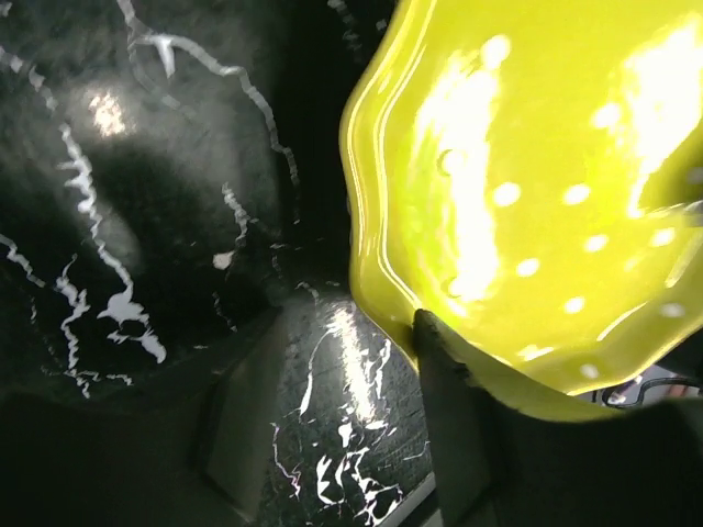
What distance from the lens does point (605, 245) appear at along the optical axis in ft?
0.58

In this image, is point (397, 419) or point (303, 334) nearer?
point (303, 334)

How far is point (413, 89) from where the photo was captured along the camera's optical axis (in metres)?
0.12

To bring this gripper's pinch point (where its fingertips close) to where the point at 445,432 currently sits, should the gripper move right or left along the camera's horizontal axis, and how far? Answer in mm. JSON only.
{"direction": "right", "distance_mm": 25}

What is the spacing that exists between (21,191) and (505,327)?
16.7cm

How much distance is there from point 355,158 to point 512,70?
61mm

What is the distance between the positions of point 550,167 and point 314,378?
0.12 meters

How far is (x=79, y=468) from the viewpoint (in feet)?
0.16

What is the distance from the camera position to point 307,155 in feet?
0.46

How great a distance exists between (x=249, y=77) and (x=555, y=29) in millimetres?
97

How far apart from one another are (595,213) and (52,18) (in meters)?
0.18

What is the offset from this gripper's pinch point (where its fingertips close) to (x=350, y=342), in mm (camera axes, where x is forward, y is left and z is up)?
(33, -1, -12)

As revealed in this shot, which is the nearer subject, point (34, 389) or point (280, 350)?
point (34, 389)

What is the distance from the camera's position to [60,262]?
0.344ft

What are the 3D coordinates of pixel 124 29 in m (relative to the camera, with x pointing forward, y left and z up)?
(0.098, 0.053, 0.055)

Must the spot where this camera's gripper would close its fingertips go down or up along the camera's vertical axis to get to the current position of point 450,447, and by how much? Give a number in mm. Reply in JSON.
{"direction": "down", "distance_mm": 23}

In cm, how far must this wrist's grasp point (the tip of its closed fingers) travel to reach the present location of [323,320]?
2.1

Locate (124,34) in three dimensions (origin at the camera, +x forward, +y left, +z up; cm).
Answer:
(9.8, 5.3, 5.4)

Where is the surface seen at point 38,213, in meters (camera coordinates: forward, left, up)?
(0.099, 0.073, 0.013)

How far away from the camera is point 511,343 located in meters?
0.18

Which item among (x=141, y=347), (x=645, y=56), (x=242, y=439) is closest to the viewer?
(x=242, y=439)

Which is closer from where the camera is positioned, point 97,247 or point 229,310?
point 97,247

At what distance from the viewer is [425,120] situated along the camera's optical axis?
0.13 m

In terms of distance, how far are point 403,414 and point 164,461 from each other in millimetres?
181

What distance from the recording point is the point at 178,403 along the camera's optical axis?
6.9 cm

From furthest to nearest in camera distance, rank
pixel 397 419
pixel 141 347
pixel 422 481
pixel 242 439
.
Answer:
pixel 422 481 > pixel 397 419 > pixel 141 347 > pixel 242 439

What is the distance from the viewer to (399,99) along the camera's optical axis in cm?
12.3
